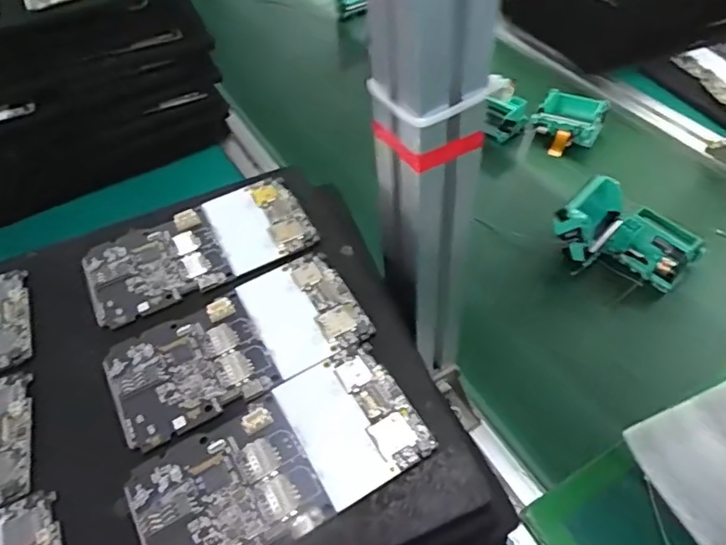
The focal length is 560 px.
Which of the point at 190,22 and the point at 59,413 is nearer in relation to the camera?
the point at 59,413

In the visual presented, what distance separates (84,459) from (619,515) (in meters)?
0.341

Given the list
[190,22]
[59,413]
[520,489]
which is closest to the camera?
[59,413]

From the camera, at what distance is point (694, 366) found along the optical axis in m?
0.510

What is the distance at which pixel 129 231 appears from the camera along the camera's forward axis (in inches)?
13.66

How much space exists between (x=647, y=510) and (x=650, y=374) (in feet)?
0.542

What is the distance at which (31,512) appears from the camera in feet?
0.796

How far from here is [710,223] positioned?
569 mm

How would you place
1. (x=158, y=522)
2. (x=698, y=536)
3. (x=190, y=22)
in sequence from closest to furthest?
(x=158, y=522), (x=698, y=536), (x=190, y=22)

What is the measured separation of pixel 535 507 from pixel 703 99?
56.1 centimetres

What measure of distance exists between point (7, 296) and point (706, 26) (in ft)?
2.998

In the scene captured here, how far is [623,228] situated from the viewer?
53.5 centimetres

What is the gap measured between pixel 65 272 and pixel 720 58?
794mm

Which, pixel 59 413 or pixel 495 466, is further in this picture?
pixel 495 466

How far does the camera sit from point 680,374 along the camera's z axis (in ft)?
1.682

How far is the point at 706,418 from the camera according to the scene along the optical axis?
16.29 inches

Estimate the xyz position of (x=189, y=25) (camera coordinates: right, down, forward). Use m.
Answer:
(-0.187, -0.265, 0.601)

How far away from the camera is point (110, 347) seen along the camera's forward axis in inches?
11.59

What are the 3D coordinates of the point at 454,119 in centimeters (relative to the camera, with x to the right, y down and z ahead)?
(4.1, -6.9, 25.2)

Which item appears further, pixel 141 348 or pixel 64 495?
pixel 141 348

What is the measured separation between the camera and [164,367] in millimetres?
286

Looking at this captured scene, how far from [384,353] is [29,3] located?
1.599ft

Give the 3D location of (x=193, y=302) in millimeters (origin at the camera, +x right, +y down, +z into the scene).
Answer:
(-95, 17, 312)
